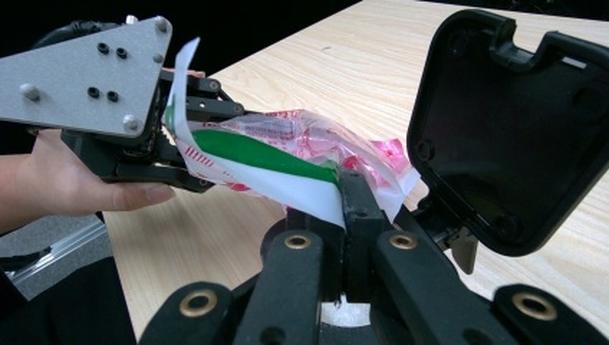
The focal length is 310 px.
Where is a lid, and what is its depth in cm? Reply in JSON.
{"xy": [509, 140], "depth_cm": 10.3}
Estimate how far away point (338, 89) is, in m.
0.402
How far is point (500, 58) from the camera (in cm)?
9.7
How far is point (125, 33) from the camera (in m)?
0.139
